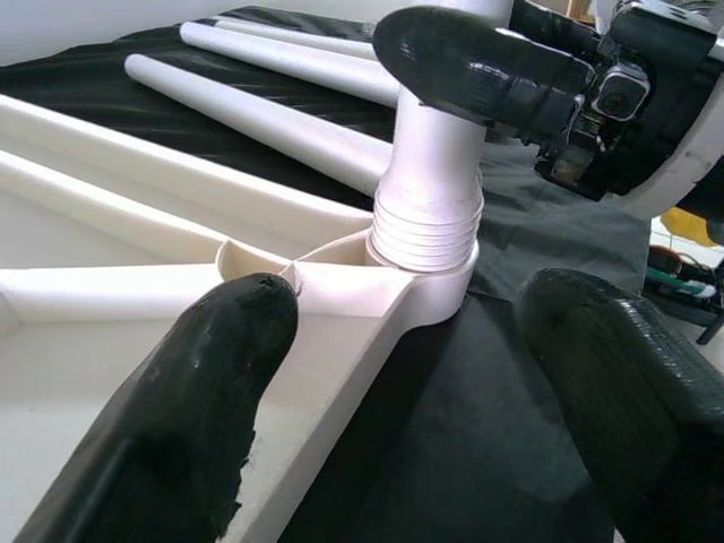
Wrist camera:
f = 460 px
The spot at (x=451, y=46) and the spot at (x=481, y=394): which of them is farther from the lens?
spot at (x=481, y=394)
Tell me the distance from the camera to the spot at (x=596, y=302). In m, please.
0.075
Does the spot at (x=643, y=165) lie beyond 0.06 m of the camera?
Yes.
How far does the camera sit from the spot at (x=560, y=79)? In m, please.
0.119
